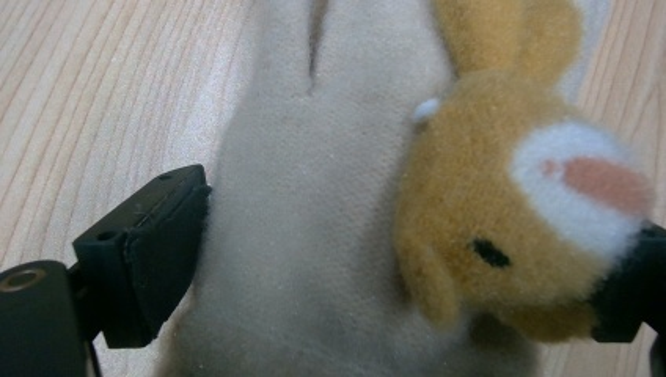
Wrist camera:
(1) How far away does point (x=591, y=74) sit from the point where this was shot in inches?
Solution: 4.4
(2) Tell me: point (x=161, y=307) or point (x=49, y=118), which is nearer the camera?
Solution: point (x=161, y=307)
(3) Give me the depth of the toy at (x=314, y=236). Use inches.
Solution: 2.2
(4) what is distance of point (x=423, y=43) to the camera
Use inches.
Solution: 2.4
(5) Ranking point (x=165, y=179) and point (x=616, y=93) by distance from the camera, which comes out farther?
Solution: point (x=616, y=93)
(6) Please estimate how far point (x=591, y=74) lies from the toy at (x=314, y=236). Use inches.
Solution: 4.5
